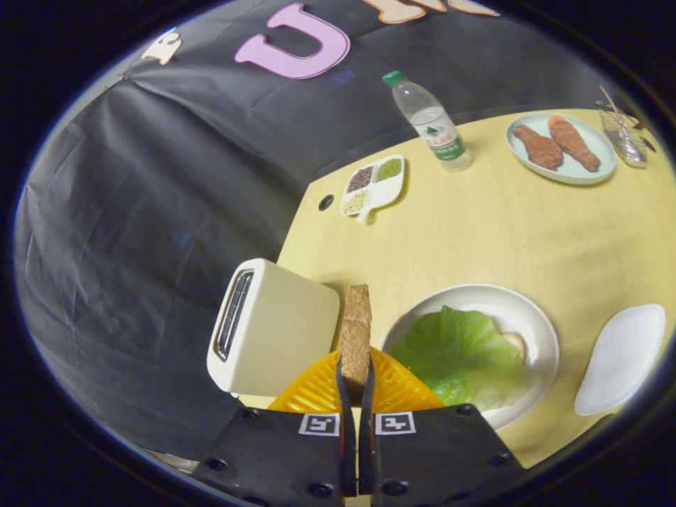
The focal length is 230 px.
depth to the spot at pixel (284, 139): 25.9 in
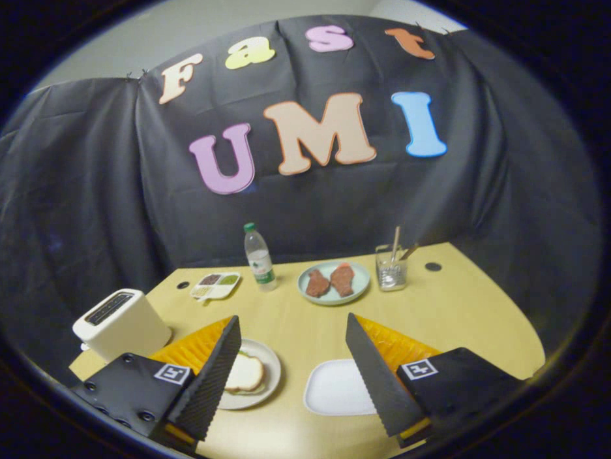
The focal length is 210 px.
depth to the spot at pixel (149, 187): 31.7 in
